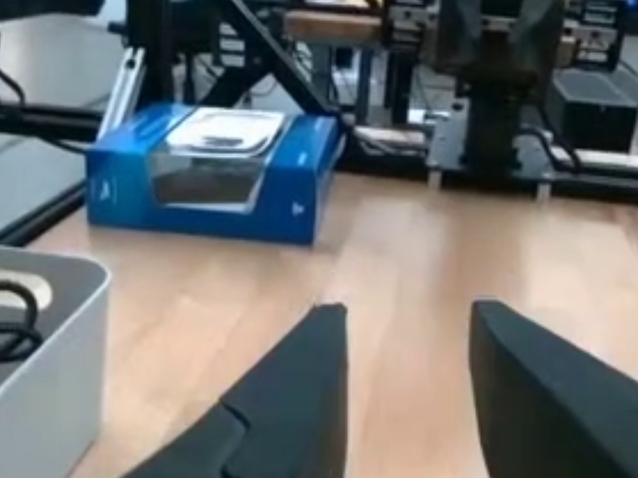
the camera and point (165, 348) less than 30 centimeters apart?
No.
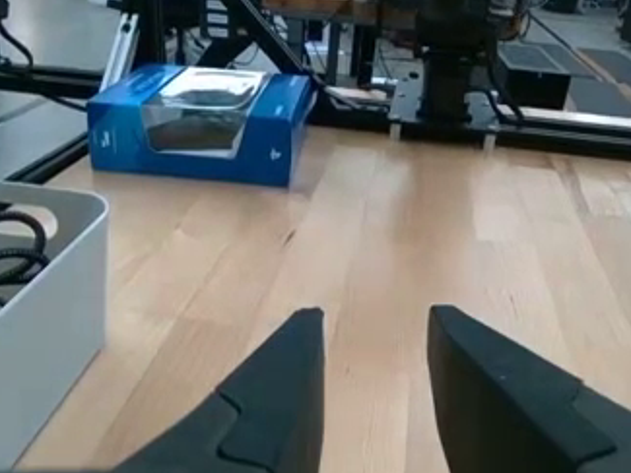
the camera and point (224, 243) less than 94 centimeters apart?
Yes.
